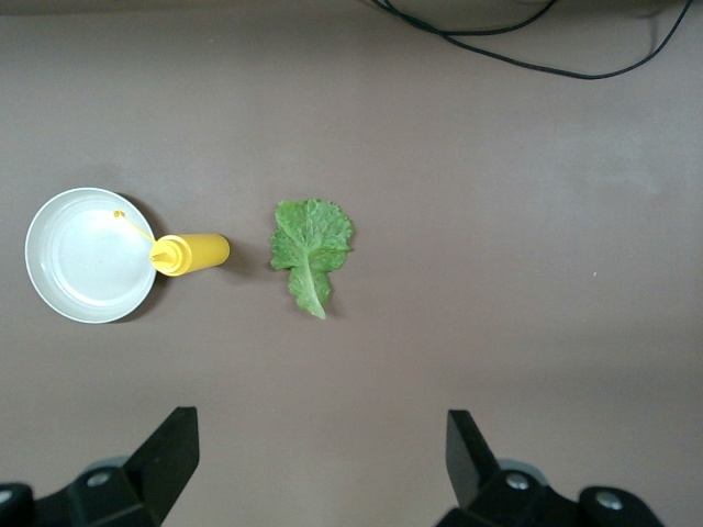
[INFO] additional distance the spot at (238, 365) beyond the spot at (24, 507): 54.0 centimeters.
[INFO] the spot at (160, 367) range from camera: 64.6 centimeters.
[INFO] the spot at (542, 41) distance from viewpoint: 57.7 centimeters.
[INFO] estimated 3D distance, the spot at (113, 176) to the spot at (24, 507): 62.4 centimeters.
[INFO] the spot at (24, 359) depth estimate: 65.7 centimeters.
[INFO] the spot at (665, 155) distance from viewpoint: 58.1 centimeters.
